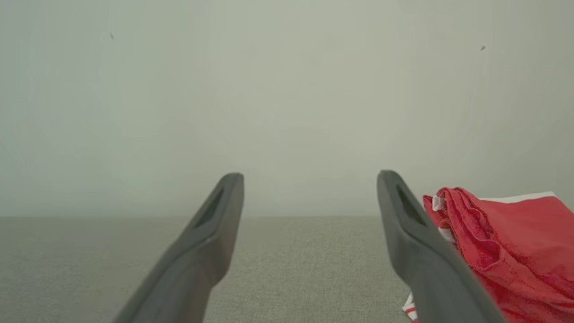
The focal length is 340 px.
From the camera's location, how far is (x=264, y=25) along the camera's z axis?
0.522 m

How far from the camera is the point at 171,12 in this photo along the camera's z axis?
540mm

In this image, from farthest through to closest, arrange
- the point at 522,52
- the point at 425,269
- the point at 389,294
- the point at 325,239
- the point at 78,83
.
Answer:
the point at 78,83 → the point at 522,52 → the point at 325,239 → the point at 389,294 → the point at 425,269

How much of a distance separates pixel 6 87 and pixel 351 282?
0.680m

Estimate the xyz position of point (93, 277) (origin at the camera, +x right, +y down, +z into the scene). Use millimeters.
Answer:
(-202, 121, 366)

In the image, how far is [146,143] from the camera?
62.3 centimetres

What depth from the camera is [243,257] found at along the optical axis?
1.239 feet

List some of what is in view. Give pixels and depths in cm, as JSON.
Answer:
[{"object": "garment", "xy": [541, 277], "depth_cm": 24.3}]

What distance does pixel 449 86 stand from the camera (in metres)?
0.501

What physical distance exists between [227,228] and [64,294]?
1.118ft

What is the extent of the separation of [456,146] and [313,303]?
376mm

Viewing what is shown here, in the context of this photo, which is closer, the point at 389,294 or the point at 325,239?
the point at 389,294

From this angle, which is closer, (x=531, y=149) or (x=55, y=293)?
(x=55, y=293)

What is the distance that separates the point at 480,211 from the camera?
0.933 ft

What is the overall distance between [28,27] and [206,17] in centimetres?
30.4

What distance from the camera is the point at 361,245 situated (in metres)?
0.383

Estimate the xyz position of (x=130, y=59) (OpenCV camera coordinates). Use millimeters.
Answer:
(-251, -165, 575)

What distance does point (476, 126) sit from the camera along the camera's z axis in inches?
20.20
